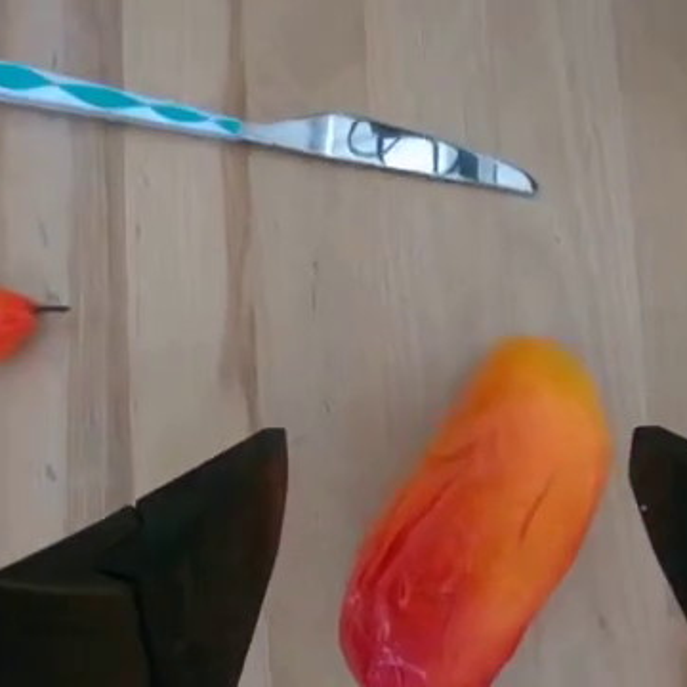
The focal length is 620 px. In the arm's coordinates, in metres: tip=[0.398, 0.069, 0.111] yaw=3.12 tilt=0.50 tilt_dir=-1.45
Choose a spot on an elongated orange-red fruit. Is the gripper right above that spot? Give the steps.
Elongated orange-red fruit: pixel (483, 516)
Where the gripper would land: (454, 442)
Gap right in the picture: about 0.007 m
Gap up in the picture: about -0.020 m
Picture right, in the arm's axes = (cos(yaw), sin(yaw)) = (cos(3.12), sin(3.12)) = (-1.000, 0.022)
Picture up, in the arm's axes = (-sin(yaw), cos(yaw)) = (-0.022, -1.000)
Move = gap right * picture right + gap up * picture up = 0.007 * (-1.000, 0.022) + (-0.020) * (-0.022, -1.000) = (-0.007, 0.020) m
Target = tip + move = (0.398, 0.069) + (-0.007, 0.020) = (0.391, 0.089) m
Length of the move = sqrt((-0.007)^2 + 0.020^2) = 0.021 m
Lined up (within 0.02 m)? 0.021 >= 0.02, so no
